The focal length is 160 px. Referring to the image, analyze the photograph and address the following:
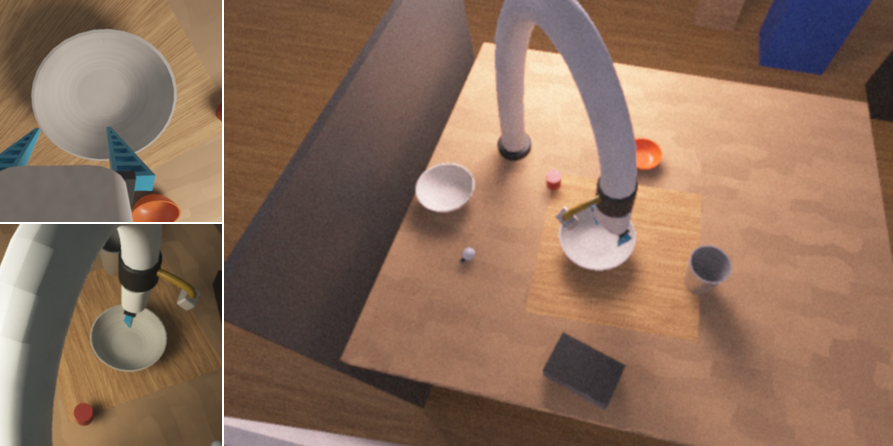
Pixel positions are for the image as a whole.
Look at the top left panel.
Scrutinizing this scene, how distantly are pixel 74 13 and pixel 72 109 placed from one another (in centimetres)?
12.3

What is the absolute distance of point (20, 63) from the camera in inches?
8.16

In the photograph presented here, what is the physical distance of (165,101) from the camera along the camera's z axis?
8.32 inches

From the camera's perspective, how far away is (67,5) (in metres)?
0.18

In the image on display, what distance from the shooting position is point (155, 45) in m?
0.21

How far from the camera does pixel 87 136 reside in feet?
0.81

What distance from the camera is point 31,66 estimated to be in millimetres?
210

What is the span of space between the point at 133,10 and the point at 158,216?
1.317 ft

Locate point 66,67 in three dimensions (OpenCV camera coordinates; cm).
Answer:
(-5.6, -5.4, 19.9)

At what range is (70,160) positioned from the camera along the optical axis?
0.30 m

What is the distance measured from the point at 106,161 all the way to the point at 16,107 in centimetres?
18.0

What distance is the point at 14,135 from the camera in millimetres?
261

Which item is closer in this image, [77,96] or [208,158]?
[77,96]

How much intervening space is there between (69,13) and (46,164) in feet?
0.83

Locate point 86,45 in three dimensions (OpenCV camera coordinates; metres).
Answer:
(-0.028, -0.073, 0.180)
